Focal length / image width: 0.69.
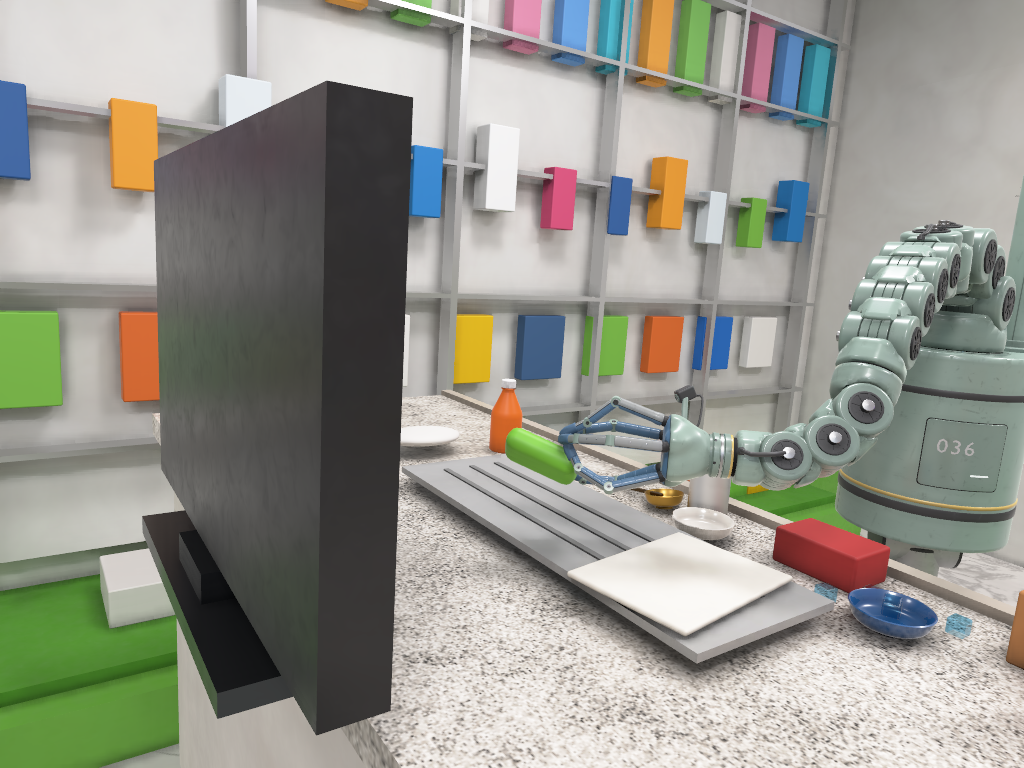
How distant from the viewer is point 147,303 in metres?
2.288

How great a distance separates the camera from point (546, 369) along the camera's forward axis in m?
3.149

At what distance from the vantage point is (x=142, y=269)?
2262 mm

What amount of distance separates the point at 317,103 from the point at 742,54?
11.511 ft

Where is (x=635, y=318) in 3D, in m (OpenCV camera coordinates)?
(0.607, -0.322, 3.504)

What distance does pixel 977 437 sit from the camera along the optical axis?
3.889ft

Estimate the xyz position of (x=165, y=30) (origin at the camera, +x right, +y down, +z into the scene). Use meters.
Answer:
(-1.060, -1.081, 2.179)

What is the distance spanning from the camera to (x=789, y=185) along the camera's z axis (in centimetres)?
382.0

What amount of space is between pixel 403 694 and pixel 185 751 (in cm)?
137.8

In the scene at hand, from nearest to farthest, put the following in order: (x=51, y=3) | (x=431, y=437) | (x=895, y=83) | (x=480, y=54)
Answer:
(x=431, y=437), (x=51, y=3), (x=480, y=54), (x=895, y=83)

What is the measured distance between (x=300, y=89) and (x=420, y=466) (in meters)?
1.693

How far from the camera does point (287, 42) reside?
2.381 metres

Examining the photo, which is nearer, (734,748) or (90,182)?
(734,748)

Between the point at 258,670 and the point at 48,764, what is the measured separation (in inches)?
63.40

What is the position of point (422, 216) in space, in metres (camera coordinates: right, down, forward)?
(-0.332, -0.622, 2.645)

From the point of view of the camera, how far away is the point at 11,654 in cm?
195.0

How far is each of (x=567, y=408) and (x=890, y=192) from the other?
2.388m

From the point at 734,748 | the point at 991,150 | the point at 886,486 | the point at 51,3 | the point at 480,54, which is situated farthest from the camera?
the point at 991,150

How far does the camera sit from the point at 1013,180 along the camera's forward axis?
3541 millimetres

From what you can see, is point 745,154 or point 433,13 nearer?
point 433,13

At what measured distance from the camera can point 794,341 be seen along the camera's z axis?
13.539 feet

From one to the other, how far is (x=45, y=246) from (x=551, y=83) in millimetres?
1972

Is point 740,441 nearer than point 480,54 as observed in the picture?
Yes
